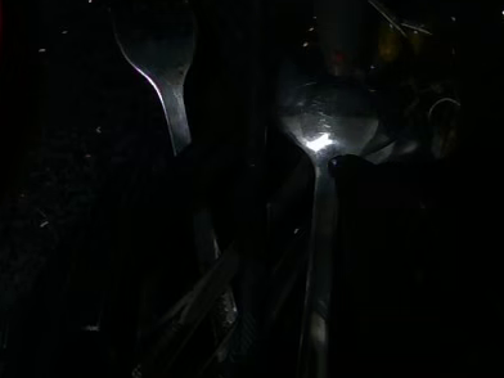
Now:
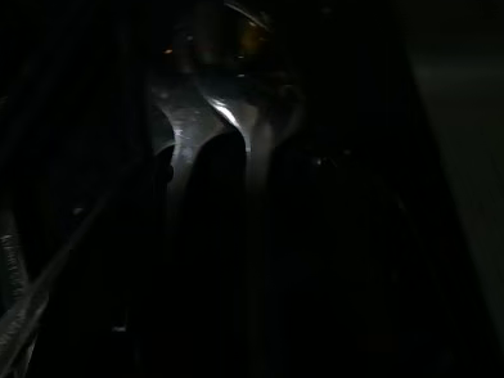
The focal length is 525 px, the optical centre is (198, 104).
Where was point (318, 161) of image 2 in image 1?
on the gripper
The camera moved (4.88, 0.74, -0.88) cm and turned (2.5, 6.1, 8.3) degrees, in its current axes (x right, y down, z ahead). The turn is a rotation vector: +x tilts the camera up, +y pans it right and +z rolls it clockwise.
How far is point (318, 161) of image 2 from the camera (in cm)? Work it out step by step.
In image 1: it moves with the camera, so can't triangulate
Estimated depth: about 10.6 cm
